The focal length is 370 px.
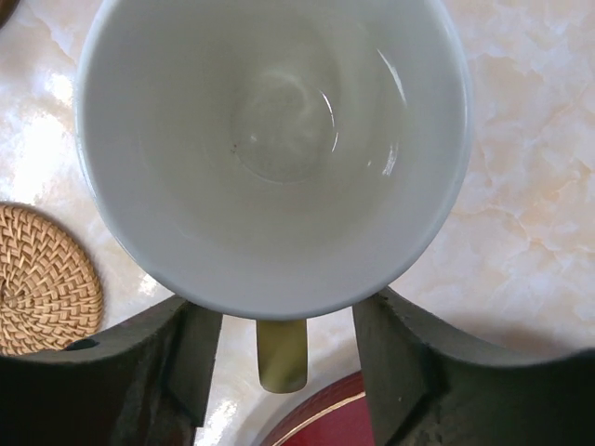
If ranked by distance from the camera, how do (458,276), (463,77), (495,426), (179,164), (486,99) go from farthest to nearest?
(458,276) → (486,99) → (179,164) → (463,77) → (495,426)

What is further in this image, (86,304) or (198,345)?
(86,304)

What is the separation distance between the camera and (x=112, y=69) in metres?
0.08

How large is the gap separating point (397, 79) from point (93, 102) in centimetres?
7.3

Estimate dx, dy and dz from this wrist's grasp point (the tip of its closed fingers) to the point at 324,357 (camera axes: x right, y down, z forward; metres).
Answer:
(0.020, 0.057, 0.065)

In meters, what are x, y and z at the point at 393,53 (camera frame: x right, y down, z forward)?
(0.024, -0.044, 0.092)

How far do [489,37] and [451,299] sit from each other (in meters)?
0.14

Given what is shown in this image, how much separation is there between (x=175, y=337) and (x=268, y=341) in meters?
0.03

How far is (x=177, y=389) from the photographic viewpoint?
0.09 m

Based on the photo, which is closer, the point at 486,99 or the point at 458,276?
the point at 486,99

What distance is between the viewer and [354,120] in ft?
0.44

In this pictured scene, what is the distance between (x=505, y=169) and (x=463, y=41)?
67 millimetres

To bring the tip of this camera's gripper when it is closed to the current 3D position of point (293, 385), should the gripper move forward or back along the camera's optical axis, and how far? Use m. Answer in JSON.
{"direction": "back", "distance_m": 0.034}

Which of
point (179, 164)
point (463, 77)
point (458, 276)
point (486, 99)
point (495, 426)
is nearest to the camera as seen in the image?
point (495, 426)

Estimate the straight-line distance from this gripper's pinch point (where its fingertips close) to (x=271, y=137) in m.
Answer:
0.06

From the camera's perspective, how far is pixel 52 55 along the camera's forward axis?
16.5 centimetres

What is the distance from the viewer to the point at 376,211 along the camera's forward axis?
9.5 centimetres

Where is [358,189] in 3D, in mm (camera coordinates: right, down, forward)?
(19, -11, 111)

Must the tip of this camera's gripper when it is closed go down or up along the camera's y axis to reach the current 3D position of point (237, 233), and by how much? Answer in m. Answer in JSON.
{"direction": "up", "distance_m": 0.018}

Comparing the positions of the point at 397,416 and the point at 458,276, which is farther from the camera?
the point at 458,276

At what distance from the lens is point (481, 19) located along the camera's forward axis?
6.52 inches

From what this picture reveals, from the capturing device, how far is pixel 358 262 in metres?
0.09

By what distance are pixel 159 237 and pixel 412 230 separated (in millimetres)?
59

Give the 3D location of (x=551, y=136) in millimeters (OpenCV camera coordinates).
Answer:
(128, -45, 182)

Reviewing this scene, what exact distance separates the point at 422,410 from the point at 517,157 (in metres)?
0.16

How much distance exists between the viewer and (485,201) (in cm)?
19.0

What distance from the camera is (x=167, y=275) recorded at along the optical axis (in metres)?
0.08
